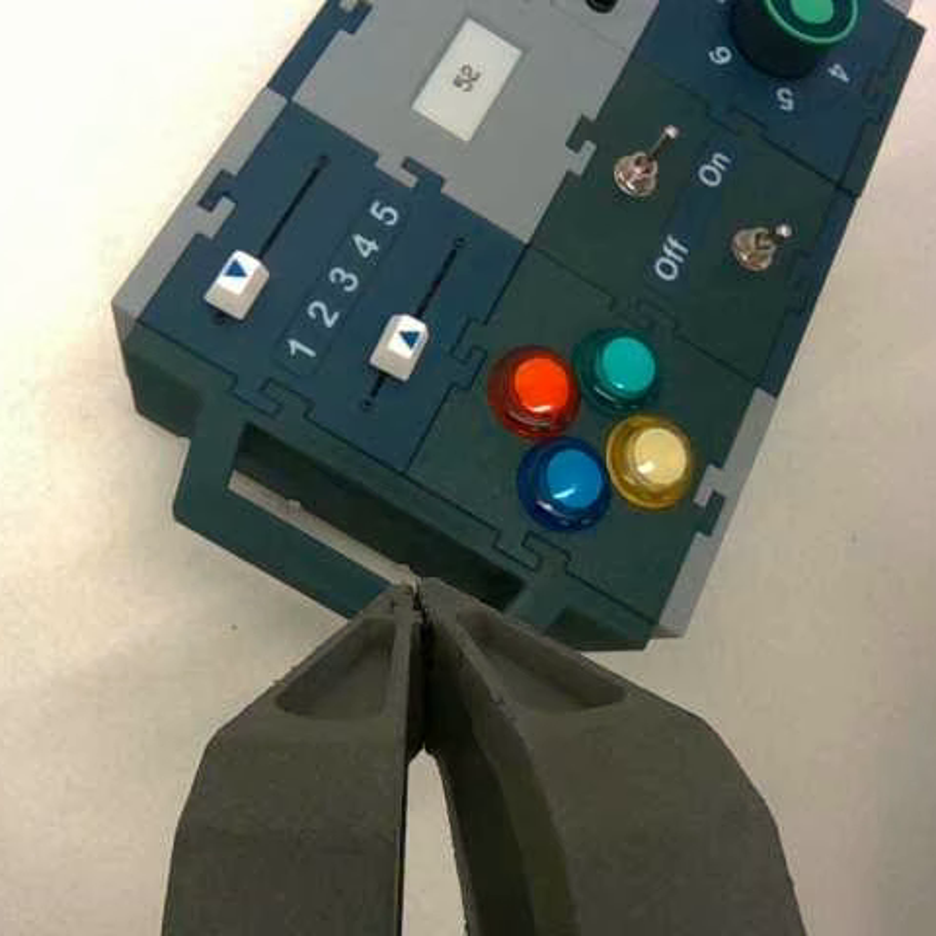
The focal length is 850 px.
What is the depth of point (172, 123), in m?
0.38
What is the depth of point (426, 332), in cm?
27.8
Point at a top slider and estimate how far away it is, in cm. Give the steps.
Pixel: (234, 283)
Edges: (221, 310), (255, 258)
Apparent span = √((255 - 221)² + (310 - 258)²) = 62 px
True span ≈ 2.0 cm
Depth = focal length · true span / apparent span = 850 · 2.0 / 62 = 27.4 cm
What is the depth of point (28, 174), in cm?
36.6
